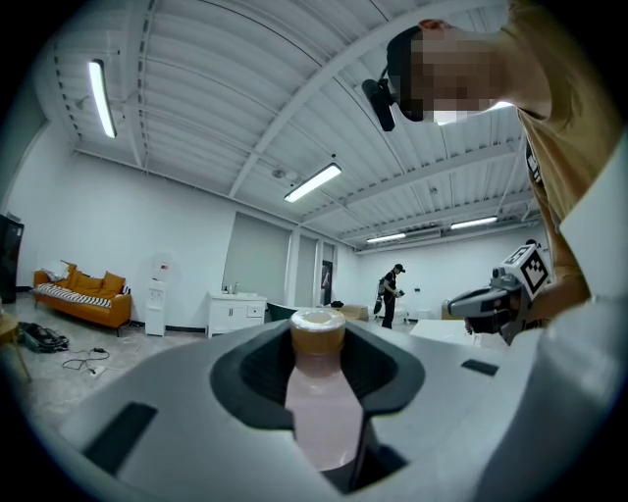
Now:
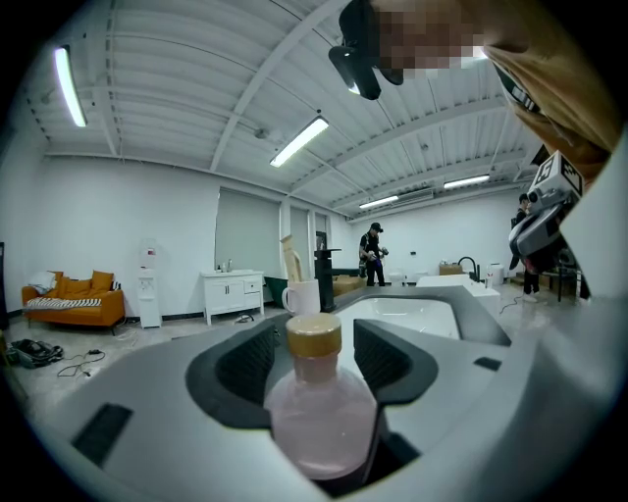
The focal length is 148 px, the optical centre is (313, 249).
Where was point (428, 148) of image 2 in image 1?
[437, 191]
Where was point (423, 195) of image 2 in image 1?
[430, 233]
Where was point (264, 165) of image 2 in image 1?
[279, 197]
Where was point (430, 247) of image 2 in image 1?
[434, 284]
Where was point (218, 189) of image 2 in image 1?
[234, 214]
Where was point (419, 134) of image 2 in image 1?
[429, 180]
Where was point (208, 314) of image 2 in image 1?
[210, 332]
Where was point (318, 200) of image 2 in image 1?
[327, 231]
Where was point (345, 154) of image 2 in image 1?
[356, 194]
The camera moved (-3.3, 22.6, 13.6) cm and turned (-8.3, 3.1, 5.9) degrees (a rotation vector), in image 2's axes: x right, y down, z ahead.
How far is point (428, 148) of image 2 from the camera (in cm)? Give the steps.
Match in image 1: (437, 191)
Lens distortion: too large to triangulate
Depth by eye ≈ 199.2 cm
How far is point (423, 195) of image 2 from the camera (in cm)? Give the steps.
Match in image 1: (430, 233)
Lens distortion: too large to triangulate
Depth by eye ≈ 337.5 cm
